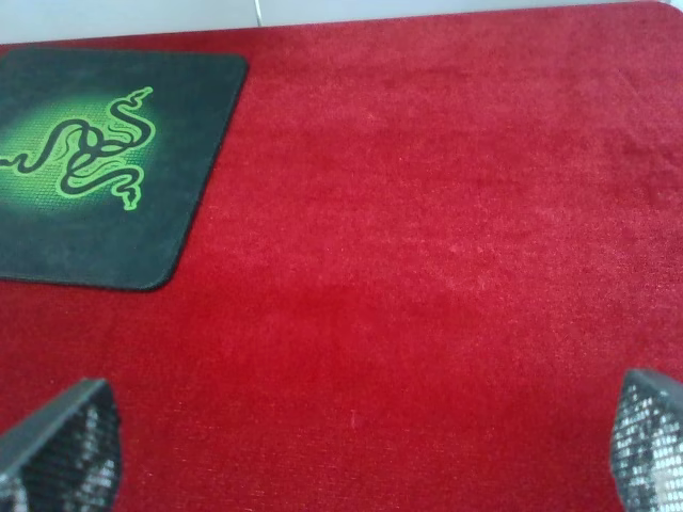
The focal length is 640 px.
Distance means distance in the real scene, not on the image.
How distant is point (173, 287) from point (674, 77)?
45.3 cm

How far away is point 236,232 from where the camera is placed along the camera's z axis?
482mm

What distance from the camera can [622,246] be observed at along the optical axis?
17.45 inches

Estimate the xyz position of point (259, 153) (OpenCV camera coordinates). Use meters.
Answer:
(-0.066, -0.089, 0.537)

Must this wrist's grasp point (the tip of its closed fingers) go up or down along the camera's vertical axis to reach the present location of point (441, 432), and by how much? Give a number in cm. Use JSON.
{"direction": "down", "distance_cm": 6.9}

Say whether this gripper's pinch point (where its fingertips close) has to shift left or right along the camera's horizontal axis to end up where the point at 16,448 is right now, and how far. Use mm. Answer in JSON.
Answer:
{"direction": "left", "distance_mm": 49}

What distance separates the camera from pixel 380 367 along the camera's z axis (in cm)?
40.0

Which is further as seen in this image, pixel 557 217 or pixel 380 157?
pixel 380 157

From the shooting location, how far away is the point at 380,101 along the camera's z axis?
567 millimetres

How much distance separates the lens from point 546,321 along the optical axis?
0.411 metres

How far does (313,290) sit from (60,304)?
177mm

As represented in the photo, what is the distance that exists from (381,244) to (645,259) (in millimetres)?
177

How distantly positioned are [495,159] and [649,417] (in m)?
0.421

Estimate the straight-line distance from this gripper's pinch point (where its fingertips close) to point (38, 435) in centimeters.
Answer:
5.5

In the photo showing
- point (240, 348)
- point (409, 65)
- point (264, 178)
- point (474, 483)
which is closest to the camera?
point (474, 483)

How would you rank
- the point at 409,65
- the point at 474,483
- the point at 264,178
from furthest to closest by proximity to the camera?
the point at 409,65 → the point at 264,178 → the point at 474,483

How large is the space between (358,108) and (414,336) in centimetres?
24.0

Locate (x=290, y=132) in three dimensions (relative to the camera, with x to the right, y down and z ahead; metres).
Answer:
(-0.042, -0.109, 0.550)

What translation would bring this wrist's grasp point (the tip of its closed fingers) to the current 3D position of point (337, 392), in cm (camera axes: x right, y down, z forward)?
(-0.6, 5.0, 27.2)

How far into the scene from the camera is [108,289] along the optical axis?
45.6 centimetres

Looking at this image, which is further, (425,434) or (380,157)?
(380,157)

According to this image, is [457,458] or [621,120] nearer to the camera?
[457,458]

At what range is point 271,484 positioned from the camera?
0.360m

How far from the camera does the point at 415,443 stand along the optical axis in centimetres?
36.8

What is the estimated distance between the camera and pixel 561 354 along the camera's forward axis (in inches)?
15.55

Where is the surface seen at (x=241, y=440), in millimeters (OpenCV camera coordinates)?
(-57, 106, 378)

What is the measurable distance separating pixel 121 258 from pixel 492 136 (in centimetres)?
30.6
